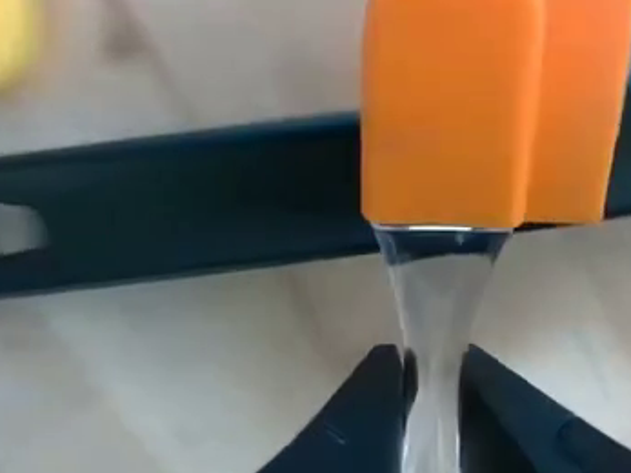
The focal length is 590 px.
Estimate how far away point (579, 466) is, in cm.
6.3
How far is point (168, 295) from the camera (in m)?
0.11
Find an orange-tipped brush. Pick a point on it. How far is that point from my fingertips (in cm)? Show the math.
Where the fingertips would meet: at (436, 373), depth ≈ 10.9 cm
Orange-tipped brush: at (497, 24), depth ≈ 6.4 cm
Forward = object depth − fingertip depth = 6.4 − 10.9 = -4.5 cm
Right of the fingertips ≈ 0.2 cm
Down from the fingertips ≈ -4.5 cm
Total distance = √(forward² + right² + down²) = √((-4.5)² + 0.2² + (-4.5)²) = 6.4 cm
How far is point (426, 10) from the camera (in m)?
0.06
